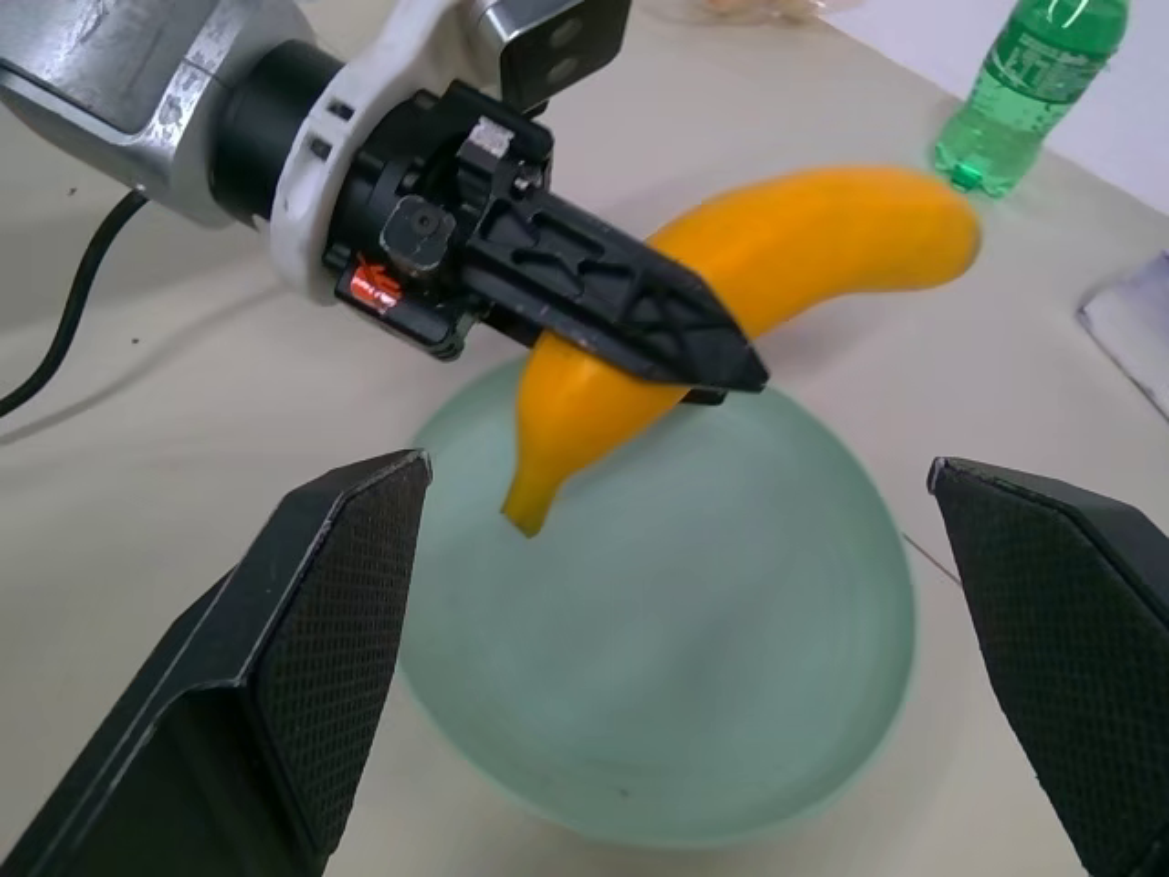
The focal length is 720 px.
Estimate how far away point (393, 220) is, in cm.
15.2
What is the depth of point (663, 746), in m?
0.230
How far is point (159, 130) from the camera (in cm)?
14.5
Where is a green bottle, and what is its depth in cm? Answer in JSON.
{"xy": [1018, 83], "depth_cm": 43.2}
